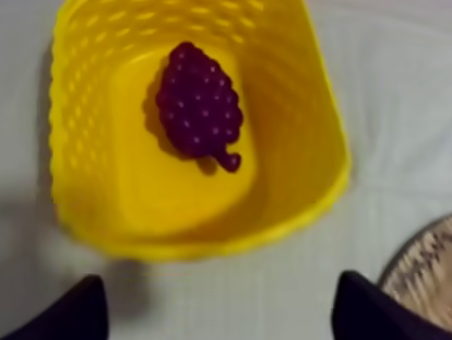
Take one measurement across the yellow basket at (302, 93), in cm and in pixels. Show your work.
Actual size ≈ 19.3 cm
Edges: (50, 127), (342, 127)
Size in pixels = 342 - 50 = 292 px
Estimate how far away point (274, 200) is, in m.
0.359
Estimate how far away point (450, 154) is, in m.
0.401
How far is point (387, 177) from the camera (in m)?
0.389
